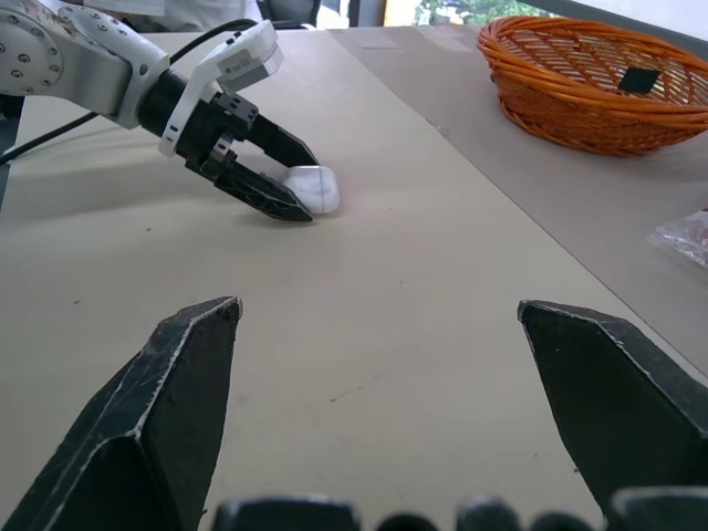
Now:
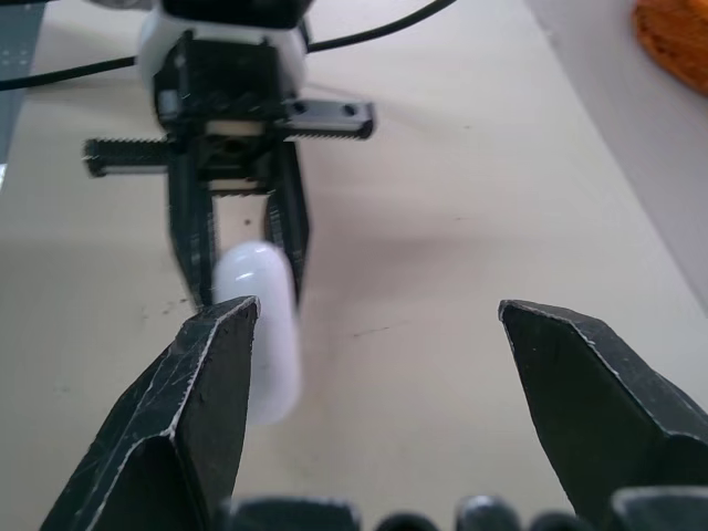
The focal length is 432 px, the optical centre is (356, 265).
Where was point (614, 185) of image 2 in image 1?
[526, 228]
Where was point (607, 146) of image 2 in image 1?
[511, 200]
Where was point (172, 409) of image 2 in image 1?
on the gripper
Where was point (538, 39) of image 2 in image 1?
[432, 133]
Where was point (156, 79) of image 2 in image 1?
moved
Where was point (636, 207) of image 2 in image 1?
[549, 241]
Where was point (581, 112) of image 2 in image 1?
[482, 179]
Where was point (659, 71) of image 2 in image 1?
[534, 138]
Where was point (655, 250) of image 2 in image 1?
[576, 272]
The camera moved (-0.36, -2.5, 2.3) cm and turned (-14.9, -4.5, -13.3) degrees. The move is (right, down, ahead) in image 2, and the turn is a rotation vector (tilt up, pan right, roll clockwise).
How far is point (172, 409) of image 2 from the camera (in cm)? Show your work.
Match in image 1: it moves with the camera, so can't triangulate
Depth: about 6.1 cm
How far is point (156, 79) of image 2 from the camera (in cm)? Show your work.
Match in image 1: it moved, so can't triangulate
Depth: about 15.9 cm
